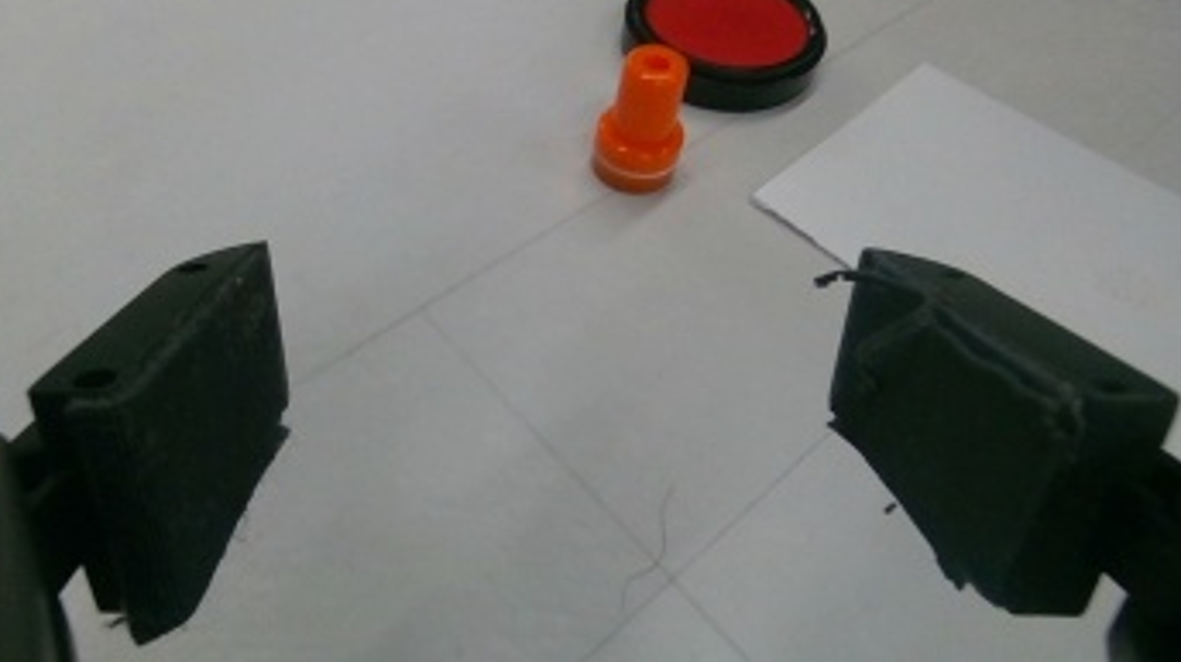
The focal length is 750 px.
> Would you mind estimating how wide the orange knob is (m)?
0.02m
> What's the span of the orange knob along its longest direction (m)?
0.04m
